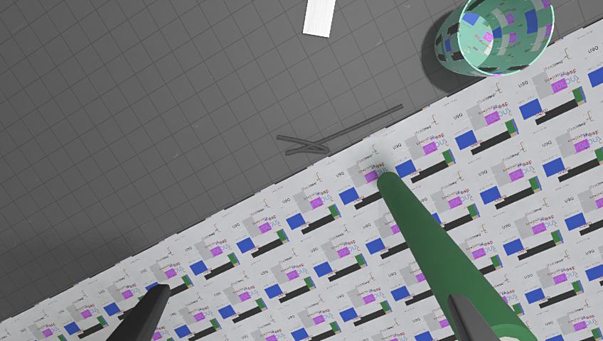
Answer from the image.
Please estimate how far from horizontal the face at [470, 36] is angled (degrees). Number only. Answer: 0
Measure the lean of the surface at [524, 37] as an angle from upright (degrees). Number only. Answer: 4
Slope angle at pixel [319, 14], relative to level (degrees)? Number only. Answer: 0
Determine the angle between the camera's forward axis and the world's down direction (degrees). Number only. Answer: 14
